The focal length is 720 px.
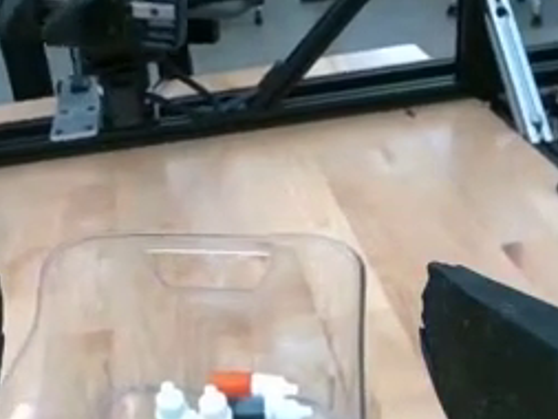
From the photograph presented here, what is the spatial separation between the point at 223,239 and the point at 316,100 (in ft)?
1.268

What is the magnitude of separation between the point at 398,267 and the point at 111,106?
35.0cm

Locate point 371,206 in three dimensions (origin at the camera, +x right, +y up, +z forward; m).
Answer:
(0.071, 0.004, 0.600)

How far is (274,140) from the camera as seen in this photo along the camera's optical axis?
2.333ft

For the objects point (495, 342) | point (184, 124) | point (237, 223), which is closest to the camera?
point (495, 342)

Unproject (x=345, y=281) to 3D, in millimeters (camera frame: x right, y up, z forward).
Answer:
(30, -35, 371)

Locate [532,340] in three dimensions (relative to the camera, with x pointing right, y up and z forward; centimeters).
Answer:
(2.7, -1.4, 8.6)

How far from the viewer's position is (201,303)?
0.416 m

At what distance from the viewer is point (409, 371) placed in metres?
0.446

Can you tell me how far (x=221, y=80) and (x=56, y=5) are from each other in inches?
12.73

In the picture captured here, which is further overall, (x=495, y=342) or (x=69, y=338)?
(x=69, y=338)

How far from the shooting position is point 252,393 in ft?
1.344

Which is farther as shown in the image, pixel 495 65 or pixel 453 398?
pixel 495 65

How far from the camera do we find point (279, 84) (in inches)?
29.24

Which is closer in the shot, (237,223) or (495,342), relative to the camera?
(495,342)

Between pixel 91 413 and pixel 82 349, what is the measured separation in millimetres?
38

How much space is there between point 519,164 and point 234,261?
1.134ft

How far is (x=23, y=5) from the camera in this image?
0.486 meters

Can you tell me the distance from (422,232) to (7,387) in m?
0.319

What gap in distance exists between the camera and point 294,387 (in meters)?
0.428

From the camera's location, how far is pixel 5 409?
42.4 cm

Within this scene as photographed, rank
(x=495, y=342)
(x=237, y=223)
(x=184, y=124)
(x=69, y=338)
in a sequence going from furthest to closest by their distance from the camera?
(x=184, y=124) → (x=237, y=223) → (x=69, y=338) → (x=495, y=342)

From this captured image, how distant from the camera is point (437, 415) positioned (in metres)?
0.419
